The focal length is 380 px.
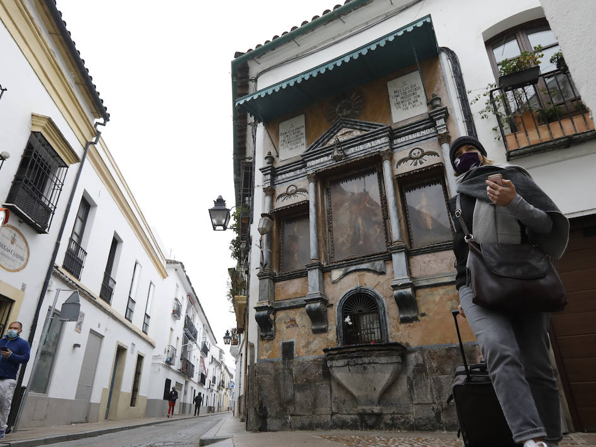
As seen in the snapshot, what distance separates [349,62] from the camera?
741cm

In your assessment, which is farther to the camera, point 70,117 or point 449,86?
point 70,117

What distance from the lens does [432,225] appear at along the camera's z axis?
20.4 ft

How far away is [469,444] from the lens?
228 centimetres

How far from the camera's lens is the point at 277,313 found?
6649 millimetres

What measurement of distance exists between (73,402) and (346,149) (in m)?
10.1

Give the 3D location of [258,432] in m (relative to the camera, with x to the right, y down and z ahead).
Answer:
(-0.59, 3.13, 5.65)

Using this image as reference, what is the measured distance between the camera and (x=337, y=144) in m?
7.29

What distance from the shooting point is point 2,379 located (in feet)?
18.0

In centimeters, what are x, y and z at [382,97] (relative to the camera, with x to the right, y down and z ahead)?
(167, -245, 750)

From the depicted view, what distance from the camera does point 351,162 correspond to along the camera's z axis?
7067mm

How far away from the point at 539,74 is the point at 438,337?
13.7 feet

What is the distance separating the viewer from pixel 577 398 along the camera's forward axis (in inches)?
159

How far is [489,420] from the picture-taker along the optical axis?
2228 millimetres

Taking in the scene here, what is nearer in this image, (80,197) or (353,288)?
(353,288)

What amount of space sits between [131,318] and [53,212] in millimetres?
7830

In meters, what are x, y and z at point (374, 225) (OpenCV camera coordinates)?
(1.34, 0.04, 6.61)

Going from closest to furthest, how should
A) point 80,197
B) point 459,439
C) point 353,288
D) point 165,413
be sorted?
point 459,439 < point 353,288 < point 80,197 < point 165,413

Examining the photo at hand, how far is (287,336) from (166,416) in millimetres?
18174

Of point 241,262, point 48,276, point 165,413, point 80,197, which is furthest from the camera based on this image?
point 165,413

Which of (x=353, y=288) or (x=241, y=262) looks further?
(x=241, y=262)

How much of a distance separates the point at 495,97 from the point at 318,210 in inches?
136

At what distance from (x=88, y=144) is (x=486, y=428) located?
11.7 meters
